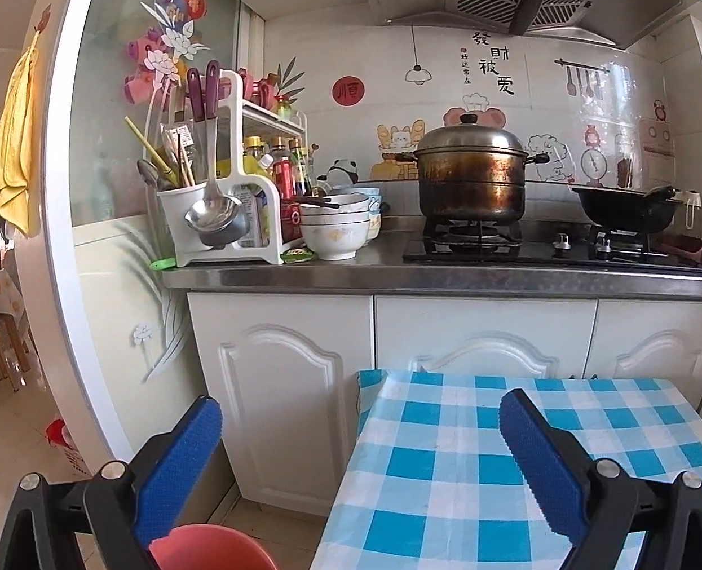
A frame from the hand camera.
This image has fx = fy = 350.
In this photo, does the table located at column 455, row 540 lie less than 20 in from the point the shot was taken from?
Yes
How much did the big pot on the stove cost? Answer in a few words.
Can't tell from the photo.
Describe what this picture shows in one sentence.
A home kitchen with a metal counter, a large pot and a wok on a gas stove, a white utensil rack, white cupboards and a blue-and-white checked cloth in front, seen between two blue-padded grippers.
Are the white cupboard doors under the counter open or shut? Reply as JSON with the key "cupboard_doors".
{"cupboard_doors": "shut"}
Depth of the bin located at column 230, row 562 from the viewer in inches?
14.3
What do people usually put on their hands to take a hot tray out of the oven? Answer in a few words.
Oven gloves
